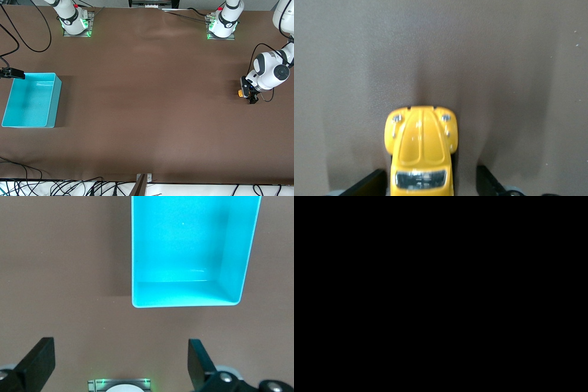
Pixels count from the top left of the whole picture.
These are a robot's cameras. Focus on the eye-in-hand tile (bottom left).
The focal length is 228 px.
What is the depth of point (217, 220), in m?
0.54
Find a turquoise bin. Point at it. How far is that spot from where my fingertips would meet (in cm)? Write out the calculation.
Where the fingertips would meet: pixel (123, 344), depth ~ 16.4 cm
Turquoise bin: pixel (245, 225), depth ~ 46.4 cm
Ahead = object depth - fingertip depth = 46.4 - 16.4 = 30.0 cm
Right of the fingertips ~ 23.1 cm
Down from the fingertips ~ -13.4 cm
Total distance = sqrt(ahead**2 + right**2 + down**2) = sqrt(30.0**2 + 23.1**2 + (-13.4)**2) = 40.2 cm
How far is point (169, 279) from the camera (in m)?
0.59
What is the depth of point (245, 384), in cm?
10.6
